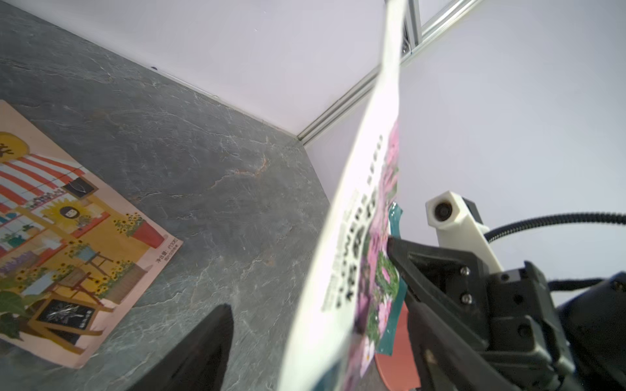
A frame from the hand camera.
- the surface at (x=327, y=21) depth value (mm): 430
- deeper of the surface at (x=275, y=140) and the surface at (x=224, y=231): surface at (x=275, y=140)
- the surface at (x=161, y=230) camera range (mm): 226
